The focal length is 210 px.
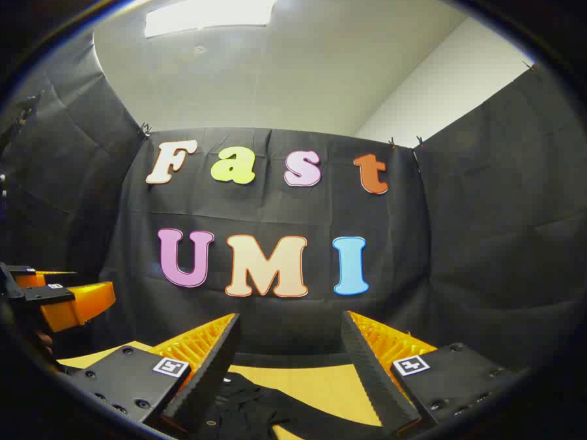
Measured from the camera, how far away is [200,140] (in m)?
1.128

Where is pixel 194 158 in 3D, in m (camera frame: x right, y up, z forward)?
(-0.554, 0.407, 1.083)

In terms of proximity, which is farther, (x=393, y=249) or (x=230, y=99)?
(x=230, y=99)

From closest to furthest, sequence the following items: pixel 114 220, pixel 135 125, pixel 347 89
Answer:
pixel 114 220
pixel 135 125
pixel 347 89

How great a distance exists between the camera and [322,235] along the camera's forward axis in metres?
0.974

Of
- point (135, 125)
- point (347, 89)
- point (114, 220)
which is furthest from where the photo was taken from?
point (347, 89)

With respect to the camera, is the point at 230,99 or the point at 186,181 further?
the point at 230,99

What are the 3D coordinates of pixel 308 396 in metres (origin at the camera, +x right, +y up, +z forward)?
(0.049, -0.588, 0.419)

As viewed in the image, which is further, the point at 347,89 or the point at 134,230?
the point at 347,89

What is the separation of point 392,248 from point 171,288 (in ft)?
3.538

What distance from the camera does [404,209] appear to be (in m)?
1.048

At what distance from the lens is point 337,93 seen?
1.978 metres

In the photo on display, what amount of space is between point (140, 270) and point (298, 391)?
910 millimetres

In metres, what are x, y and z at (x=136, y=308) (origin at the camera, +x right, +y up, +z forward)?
(-0.776, -0.478, 0.752)

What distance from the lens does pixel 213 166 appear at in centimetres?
107.5

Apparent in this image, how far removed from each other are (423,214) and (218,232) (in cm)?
108.0

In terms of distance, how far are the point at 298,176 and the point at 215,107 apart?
69.05 inches

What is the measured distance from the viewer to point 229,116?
7.161 ft

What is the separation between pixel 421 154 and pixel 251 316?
4.732 feet

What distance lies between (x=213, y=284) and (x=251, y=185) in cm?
56.5

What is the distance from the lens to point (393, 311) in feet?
2.824

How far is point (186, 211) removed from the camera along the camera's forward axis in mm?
968

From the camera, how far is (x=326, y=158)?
3.758 ft
